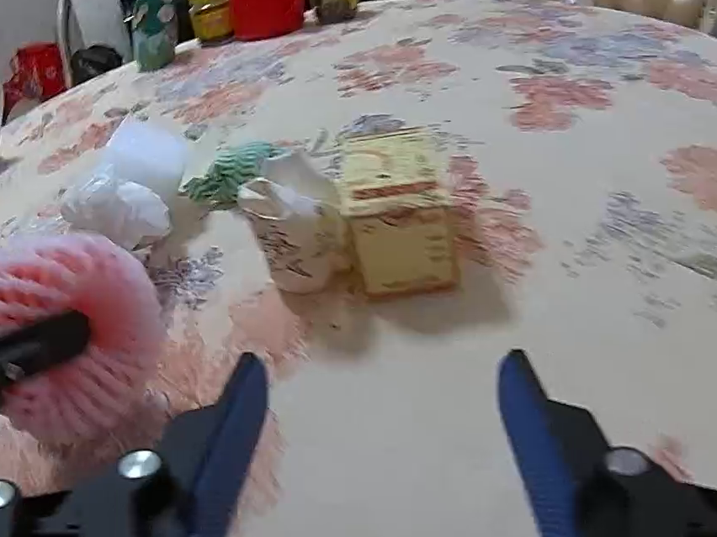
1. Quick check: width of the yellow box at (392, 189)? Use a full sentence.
The real-world width of the yellow box at (392, 189) is close to 4.8 cm.
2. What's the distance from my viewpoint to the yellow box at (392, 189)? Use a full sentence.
Along the camera's viewing axis, the yellow box at (392, 189) is 25.1 cm out.
